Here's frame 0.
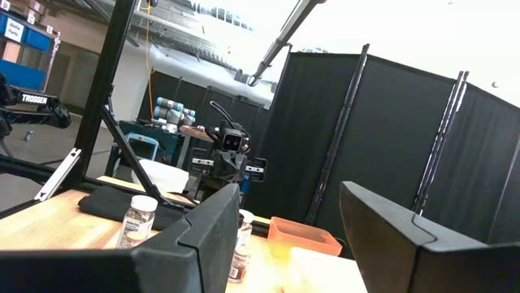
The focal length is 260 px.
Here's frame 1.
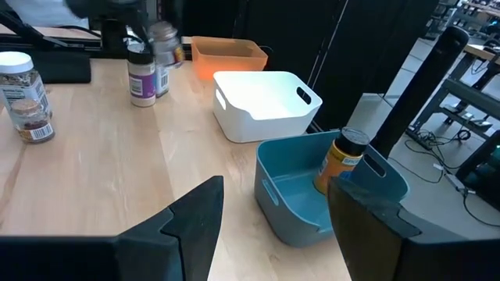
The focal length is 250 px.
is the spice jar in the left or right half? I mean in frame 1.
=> left
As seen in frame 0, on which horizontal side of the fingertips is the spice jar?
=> left
